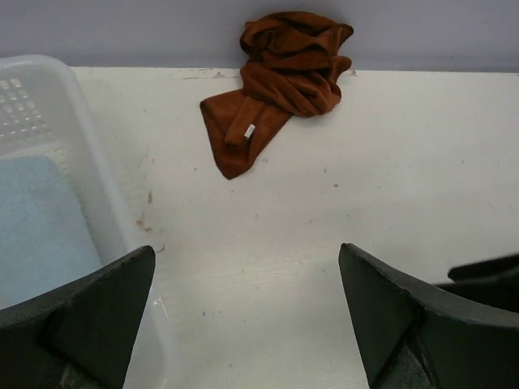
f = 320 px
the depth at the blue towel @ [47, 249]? The range from the camera to the blue towel @ [47, 249] is 282 mm.
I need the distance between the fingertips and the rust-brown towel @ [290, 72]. Measured at the fingertips, my distance to the rust-brown towel @ [290, 72] is 368 mm.
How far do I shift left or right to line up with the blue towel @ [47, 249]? Measured left/right from the fingertips, the blue towel @ [47, 249] sits 187 mm to the left.
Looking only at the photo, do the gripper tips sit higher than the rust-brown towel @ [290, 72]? No.
